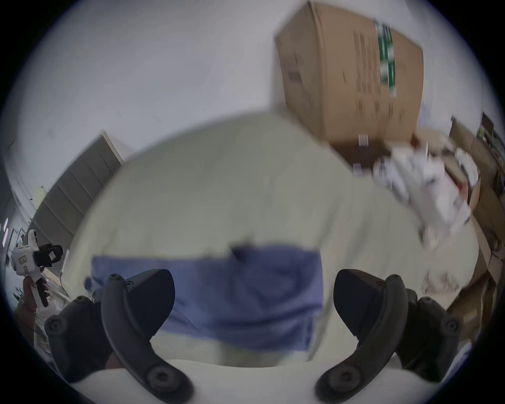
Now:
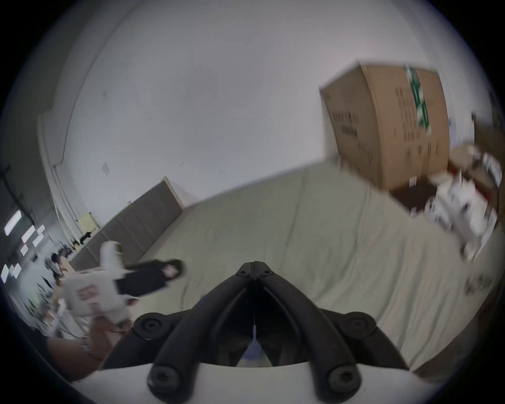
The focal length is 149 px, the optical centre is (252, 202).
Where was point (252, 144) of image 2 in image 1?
[190, 89]
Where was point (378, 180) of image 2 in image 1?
[318, 130]
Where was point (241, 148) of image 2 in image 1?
[177, 93]
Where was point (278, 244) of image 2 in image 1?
[185, 191]
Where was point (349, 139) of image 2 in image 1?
[294, 85]
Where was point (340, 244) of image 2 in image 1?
[249, 193]
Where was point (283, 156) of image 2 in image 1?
[222, 101]
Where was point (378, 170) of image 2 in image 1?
[318, 118]
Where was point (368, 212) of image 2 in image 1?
[296, 160]
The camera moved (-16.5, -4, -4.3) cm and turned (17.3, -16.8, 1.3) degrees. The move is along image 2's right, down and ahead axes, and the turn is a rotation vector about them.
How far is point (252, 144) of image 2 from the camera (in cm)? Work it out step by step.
In image 1: (190, 89)
Lens distortion: too large to triangulate
Depth by eye ≈ 105.9 cm
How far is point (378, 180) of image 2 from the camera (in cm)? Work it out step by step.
In image 1: (318, 130)
Lens distortion: too large to triangulate
Depth by eye ≈ 48.0 cm
